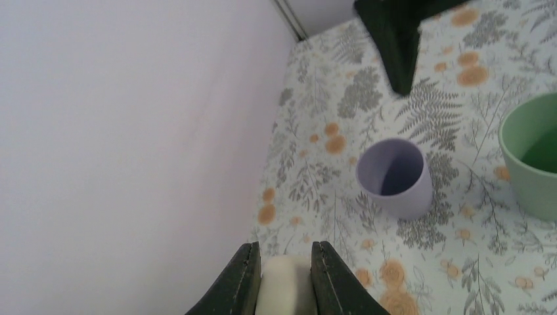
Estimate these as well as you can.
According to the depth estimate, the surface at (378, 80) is fifty-five centimetres from the camera.
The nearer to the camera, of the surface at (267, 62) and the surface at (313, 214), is the surface at (313, 214).
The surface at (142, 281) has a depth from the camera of thirty-five centimetres.
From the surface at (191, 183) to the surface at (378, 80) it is thirty-nine centimetres.
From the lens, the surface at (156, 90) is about forty-one centimetres away.
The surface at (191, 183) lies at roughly forty-four centimetres from the camera.
